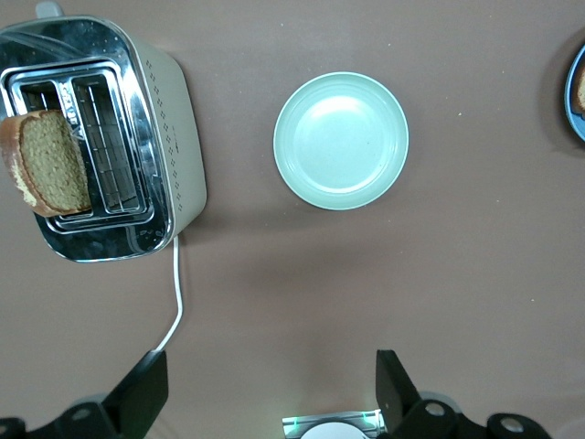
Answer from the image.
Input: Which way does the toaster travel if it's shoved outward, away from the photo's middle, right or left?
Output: Left
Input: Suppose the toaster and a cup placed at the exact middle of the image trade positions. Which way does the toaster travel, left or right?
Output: Right
